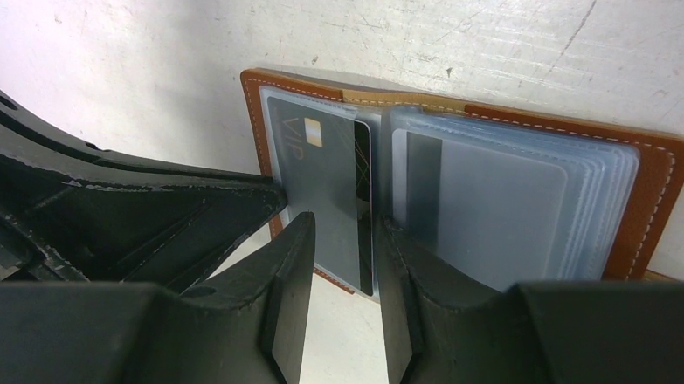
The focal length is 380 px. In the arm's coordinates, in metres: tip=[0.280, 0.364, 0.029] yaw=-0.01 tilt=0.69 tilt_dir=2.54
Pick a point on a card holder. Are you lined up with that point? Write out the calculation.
Card holder: at (664, 148)
Spot straight below the gripper: (355, 210)
Gap right in the picture ≈ 0.088 m
Gap up in the picture ≈ 0.049 m
Picture right, in the arm's axes = (cos(yaw), sin(yaw)) = (cos(-0.01), sin(-0.01)) = (1.000, -0.010)
Picture up, in the arm's axes = (-sin(yaw), cos(yaw)) = (0.010, 1.000)
Move = gap right · picture right + gap up · picture up = 0.088 · (1.000, -0.010) + 0.049 · (0.010, 1.000) = (0.088, 0.048) m
Goal = tip + move = (0.280, 0.364) + (0.088, 0.048) = (0.368, 0.412) m
Length of the move = √(0.088² + 0.048²) = 0.100 m
Lined up (within 0.02 m)? 0.100 ≥ 0.02, so no
